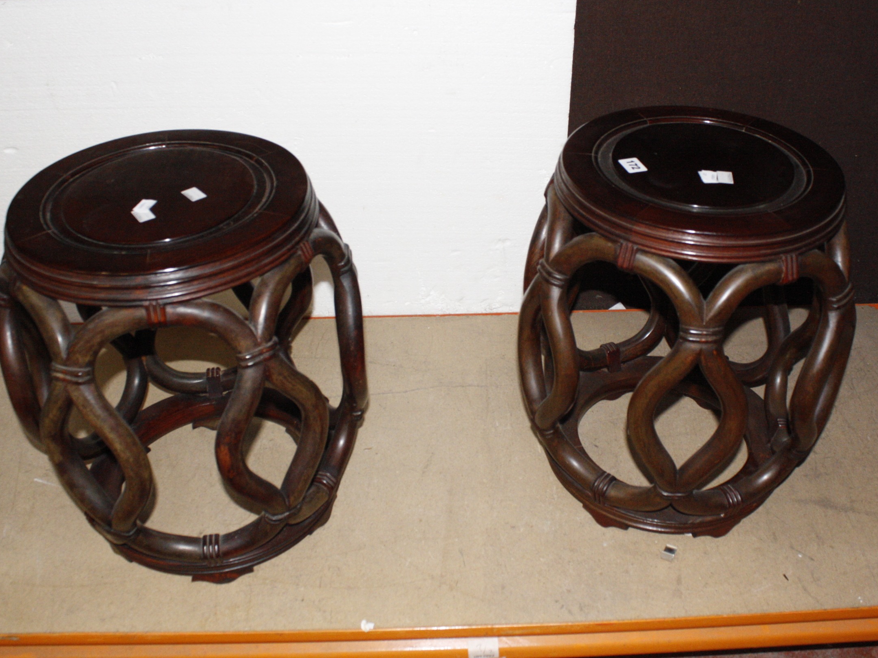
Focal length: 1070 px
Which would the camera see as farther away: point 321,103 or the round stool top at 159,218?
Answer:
Point 321,103
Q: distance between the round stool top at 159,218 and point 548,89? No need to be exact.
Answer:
2 ft
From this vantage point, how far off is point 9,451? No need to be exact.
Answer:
5 ft
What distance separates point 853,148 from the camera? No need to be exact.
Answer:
5 ft
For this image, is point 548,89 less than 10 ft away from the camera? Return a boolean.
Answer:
True
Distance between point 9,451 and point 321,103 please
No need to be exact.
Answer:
2 ft
